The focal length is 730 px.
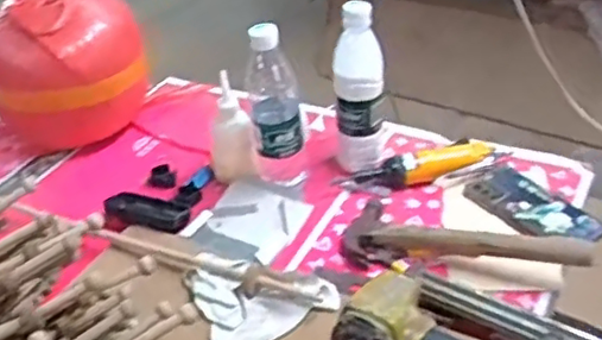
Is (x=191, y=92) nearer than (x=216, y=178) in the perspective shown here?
No

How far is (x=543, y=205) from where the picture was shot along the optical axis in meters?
0.846

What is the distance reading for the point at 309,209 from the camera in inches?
34.65

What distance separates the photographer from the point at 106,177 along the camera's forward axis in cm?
99.7

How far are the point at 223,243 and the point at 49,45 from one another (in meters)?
0.340

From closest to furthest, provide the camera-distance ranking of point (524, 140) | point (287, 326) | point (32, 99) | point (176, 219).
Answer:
point (287, 326) < point (176, 219) < point (32, 99) < point (524, 140)

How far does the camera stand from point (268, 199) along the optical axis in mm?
901

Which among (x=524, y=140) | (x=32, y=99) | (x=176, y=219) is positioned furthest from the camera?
(x=524, y=140)

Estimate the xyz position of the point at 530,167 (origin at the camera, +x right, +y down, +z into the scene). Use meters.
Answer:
(0.279, -0.004, 0.899)

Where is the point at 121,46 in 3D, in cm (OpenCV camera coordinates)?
(-24.7, -16.9, 100.3)

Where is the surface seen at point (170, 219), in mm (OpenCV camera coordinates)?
(-156, 59, 876)

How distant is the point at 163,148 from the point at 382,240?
36.6 centimetres

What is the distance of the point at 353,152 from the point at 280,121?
0.130m

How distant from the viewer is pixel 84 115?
3.167 feet

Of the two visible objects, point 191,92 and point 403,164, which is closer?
point 403,164

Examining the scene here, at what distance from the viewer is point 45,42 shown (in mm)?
924

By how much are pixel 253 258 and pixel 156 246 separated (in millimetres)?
112

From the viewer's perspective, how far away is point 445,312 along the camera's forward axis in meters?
0.722

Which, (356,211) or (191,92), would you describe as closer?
(356,211)

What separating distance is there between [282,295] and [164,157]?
0.334 metres

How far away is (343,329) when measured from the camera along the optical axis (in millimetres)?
661

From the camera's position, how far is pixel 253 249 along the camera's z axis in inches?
33.46

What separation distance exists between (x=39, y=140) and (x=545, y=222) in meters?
0.660
